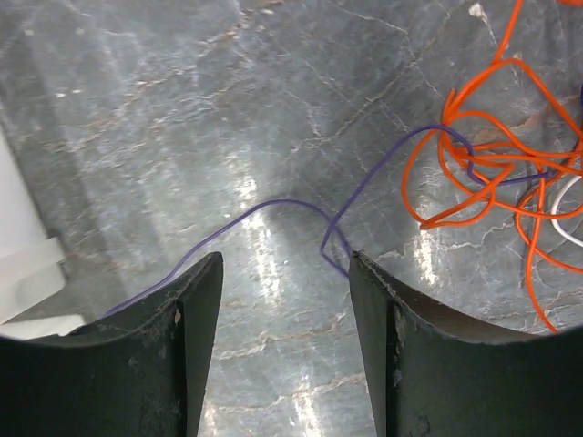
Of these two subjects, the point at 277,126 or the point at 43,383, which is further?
the point at 277,126

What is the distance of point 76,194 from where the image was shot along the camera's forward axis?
0.666ft

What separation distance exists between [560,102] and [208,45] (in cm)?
15.2

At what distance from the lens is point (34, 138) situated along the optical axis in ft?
0.65

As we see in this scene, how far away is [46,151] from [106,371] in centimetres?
19.1

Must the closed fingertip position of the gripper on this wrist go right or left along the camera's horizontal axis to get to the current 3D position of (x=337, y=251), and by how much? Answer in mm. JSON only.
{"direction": "right", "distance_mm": 26}

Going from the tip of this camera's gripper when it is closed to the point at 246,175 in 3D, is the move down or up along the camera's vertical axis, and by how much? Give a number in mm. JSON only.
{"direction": "up", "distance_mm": 40}

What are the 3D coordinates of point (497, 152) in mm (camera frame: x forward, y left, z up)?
(150, -89, 28)

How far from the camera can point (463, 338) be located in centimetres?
6.4

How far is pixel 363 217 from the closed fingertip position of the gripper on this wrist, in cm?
4.8

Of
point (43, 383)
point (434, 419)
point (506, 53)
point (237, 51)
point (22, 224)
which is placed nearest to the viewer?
point (43, 383)

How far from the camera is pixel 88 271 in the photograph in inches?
8.55

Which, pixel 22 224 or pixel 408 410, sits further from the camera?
pixel 22 224

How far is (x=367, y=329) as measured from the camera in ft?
0.38

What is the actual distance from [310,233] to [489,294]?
9.0cm

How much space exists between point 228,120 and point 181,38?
0.141 ft

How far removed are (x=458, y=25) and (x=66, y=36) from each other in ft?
0.60

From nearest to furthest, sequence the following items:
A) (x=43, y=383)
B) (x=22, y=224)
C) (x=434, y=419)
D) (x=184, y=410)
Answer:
(x=43, y=383)
(x=434, y=419)
(x=184, y=410)
(x=22, y=224)

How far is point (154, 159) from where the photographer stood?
18.6cm

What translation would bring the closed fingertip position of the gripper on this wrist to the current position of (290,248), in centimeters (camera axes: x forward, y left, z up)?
(3.5, -0.2, 0.3)

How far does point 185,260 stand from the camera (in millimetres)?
200

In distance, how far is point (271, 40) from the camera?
157mm

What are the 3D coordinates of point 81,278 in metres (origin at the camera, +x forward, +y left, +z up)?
(0.220, 0.130, -0.037)

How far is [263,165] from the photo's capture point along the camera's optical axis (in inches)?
6.86

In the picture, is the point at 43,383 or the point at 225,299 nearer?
the point at 43,383

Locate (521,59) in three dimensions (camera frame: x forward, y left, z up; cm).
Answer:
(13.9, -9.2, 6.3)

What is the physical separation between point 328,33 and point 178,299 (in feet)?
0.41
